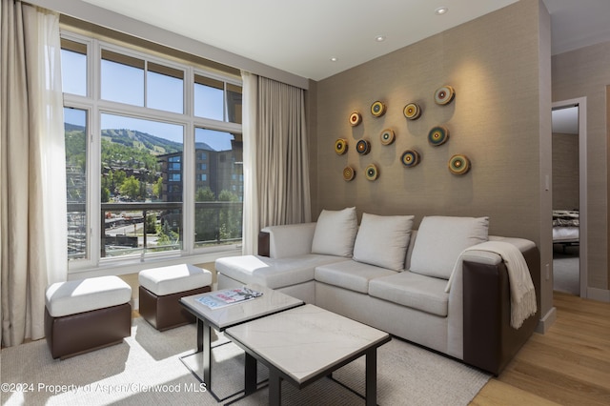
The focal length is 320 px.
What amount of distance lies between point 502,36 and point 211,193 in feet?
10.8

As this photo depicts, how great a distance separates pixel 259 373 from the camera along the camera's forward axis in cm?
206

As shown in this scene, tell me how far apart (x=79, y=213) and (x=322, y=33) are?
9.50 ft

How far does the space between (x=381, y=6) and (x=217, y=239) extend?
2977mm

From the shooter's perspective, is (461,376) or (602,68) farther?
(602,68)

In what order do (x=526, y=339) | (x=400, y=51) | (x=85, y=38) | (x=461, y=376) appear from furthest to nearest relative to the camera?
(x=400, y=51)
(x=85, y=38)
(x=526, y=339)
(x=461, y=376)

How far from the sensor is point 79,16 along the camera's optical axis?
106 inches

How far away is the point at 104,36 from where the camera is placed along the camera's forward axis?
3.02 meters

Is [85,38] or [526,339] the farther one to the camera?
[85,38]

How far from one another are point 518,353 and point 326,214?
2.17m

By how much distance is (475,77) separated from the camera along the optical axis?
2.97 m

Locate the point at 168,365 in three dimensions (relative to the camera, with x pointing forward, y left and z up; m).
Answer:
(2.12, 0.90, -1.07)

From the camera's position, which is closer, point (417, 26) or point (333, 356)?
point (333, 356)

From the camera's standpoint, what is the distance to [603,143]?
3361 millimetres

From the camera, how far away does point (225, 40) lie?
3.42 metres

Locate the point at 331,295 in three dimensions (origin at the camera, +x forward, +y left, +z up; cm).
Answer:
(298, -24, -86)

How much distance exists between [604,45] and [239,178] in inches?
165

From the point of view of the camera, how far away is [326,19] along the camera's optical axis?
9.78 ft

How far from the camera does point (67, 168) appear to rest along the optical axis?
2.90 m

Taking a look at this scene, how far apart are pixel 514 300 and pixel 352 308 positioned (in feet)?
4.03

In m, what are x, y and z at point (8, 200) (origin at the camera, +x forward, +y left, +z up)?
(2.44, 2.24, 0.02)

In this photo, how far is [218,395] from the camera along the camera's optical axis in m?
1.79

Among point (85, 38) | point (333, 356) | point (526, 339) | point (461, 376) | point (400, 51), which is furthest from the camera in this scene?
point (400, 51)
